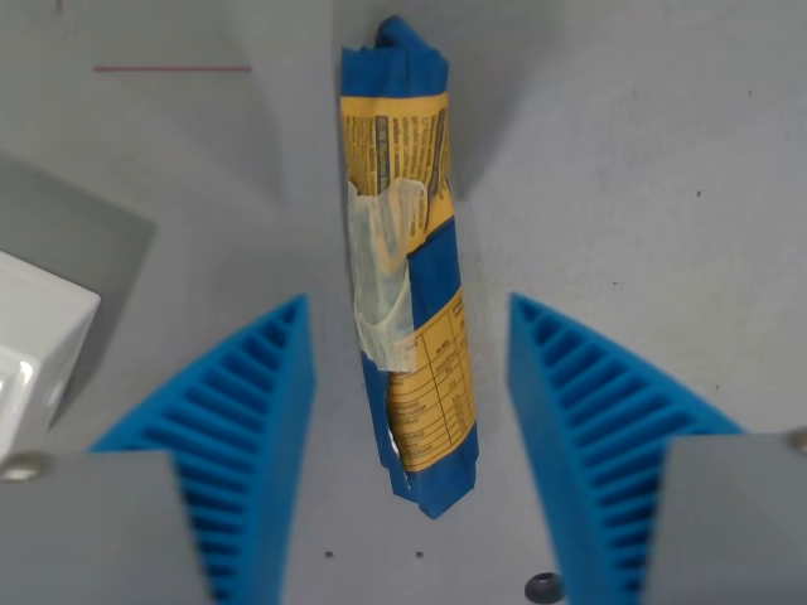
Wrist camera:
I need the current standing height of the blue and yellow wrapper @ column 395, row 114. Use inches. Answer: 1.4 inches.
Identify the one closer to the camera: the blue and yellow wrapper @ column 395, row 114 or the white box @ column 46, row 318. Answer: The blue and yellow wrapper.
